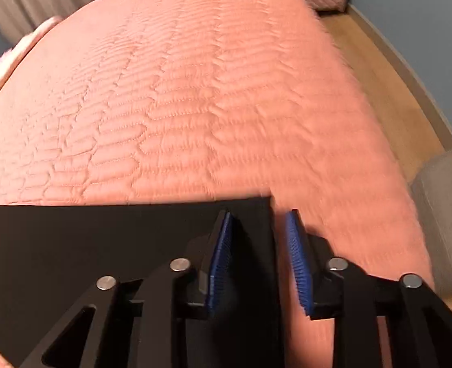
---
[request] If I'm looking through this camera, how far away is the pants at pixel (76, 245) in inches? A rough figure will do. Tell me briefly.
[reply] It's 7 in away.
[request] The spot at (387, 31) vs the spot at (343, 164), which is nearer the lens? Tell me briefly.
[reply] The spot at (343, 164), by the look of it.
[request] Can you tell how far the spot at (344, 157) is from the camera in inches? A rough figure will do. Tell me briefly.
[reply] Depth: 6 in.
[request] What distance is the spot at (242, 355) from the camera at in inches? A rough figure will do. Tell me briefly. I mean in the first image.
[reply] The depth is 4 in.
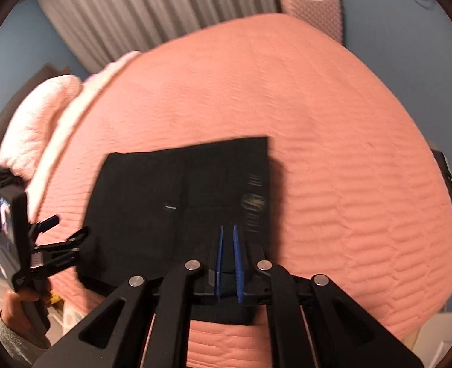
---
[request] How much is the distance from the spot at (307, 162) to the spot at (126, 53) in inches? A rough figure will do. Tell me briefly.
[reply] Just about 85 in.
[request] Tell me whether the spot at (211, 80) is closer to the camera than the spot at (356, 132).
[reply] No.
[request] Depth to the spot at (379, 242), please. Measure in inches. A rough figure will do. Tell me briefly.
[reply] Around 5 in.
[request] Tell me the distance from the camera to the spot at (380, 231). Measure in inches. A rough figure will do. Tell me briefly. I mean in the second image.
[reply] That's 6 in.
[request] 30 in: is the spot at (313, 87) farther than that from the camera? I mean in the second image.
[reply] No.
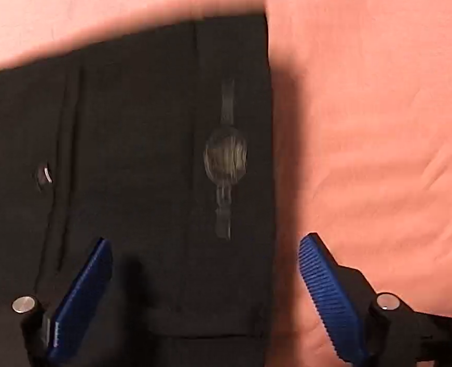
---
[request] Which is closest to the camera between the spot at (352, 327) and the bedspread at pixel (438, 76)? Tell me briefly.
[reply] the spot at (352, 327)
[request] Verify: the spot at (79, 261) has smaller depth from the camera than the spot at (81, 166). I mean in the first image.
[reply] Yes.
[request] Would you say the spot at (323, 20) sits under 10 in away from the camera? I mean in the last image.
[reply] Yes.
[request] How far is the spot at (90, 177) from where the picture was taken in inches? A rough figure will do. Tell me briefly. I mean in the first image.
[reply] Estimated at 9 in.
